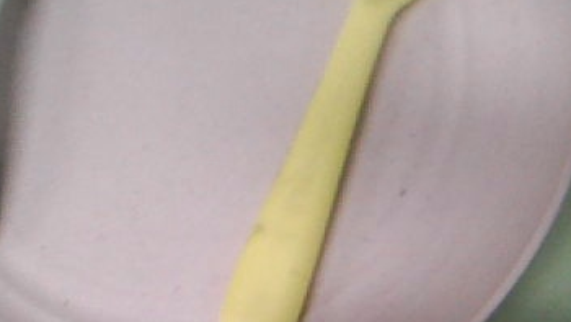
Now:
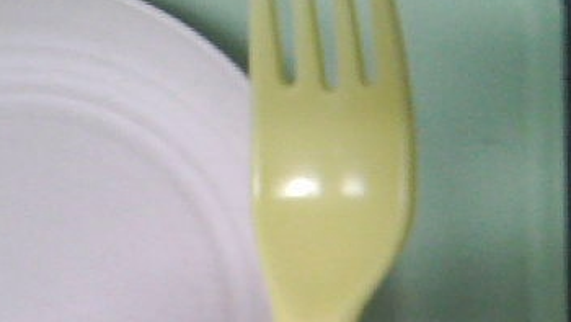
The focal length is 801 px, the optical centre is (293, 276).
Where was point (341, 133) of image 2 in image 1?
out of view
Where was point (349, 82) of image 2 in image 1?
out of view
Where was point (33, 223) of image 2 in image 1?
out of view
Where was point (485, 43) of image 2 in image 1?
out of view
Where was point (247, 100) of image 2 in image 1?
out of view
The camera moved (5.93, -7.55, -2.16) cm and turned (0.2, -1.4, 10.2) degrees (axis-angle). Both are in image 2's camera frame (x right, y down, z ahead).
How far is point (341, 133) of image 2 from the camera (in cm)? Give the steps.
In image 1: out of view, so can't triangulate
Depth ≈ 11.5 cm
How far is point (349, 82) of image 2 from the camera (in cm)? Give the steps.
In image 1: out of view, so can't triangulate
Depth ≈ 11.6 cm
